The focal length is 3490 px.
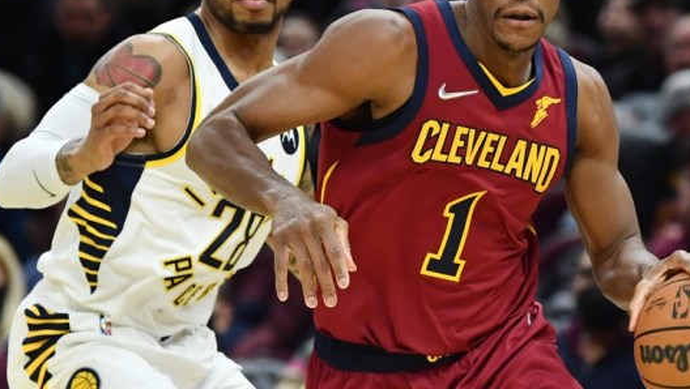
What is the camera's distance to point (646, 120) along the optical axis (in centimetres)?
1954

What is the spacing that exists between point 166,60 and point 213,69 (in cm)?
20

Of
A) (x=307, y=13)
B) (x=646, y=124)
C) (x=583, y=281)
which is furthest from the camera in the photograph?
(x=307, y=13)

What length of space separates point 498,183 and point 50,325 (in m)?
1.47

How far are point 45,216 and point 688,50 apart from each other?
377cm

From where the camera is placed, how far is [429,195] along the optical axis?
30.2 feet

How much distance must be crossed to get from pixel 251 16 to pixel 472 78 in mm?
1206

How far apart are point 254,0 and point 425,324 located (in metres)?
1.42

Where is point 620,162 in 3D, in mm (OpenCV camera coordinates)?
(1396, -162, 17669)

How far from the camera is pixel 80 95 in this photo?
10066 millimetres

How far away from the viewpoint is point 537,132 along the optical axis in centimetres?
932

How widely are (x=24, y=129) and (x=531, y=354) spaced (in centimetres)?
1253

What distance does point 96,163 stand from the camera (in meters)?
9.41

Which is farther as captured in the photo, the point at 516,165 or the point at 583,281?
the point at 583,281

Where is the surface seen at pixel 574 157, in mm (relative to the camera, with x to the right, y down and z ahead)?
(638, -104, 9695)

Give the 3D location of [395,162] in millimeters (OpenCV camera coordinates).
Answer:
(132, -84, 9132)

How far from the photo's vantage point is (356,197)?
30.3 ft

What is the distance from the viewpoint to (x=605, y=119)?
9.65 m

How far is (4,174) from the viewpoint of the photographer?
9.97m

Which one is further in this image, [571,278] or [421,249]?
[571,278]

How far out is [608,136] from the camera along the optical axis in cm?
967

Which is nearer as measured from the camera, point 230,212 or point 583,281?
point 230,212

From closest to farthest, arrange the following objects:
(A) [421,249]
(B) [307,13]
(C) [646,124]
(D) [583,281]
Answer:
(A) [421,249]
(D) [583,281]
(C) [646,124]
(B) [307,13]
